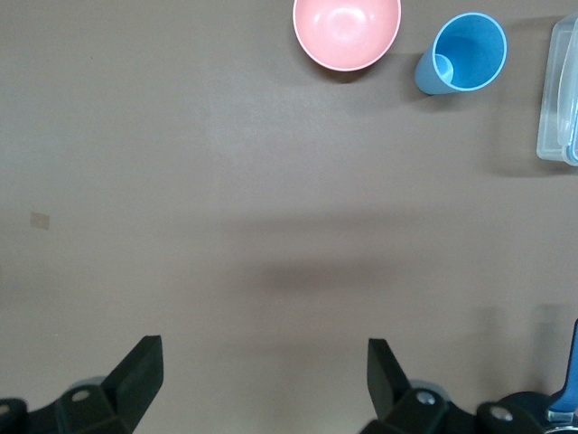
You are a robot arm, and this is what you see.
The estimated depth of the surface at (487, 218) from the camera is 53 centimeters.
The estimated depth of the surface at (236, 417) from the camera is 60 centimeters.
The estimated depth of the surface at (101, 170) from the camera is 53 centimeters.
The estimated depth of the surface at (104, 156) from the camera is 52 centimeters.
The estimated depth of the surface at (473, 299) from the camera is 55 centimeters.
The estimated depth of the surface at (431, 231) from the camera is 53 centimeters.
